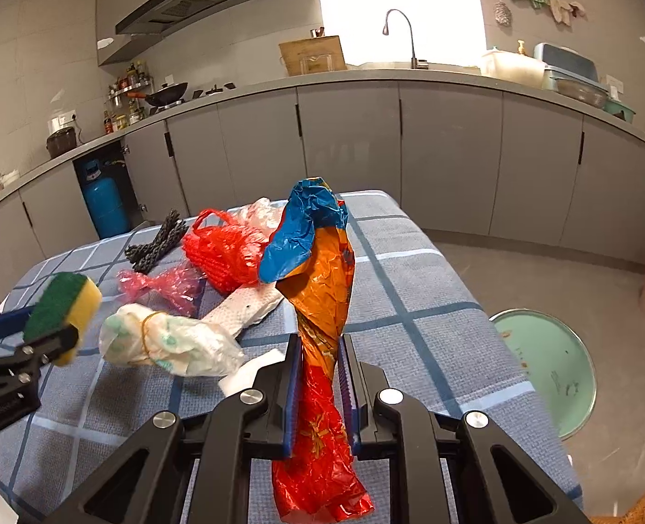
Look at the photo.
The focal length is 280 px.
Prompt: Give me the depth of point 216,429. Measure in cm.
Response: Around 5.9 cm.

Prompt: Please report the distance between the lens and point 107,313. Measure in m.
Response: Around 0.289 m.

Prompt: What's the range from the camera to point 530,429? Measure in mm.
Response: Around 132 mm.

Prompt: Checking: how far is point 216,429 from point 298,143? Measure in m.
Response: Around 1.270 m.

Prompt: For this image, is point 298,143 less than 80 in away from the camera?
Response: Yes.

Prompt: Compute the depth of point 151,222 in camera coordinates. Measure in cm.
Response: Around 178.7 cm.

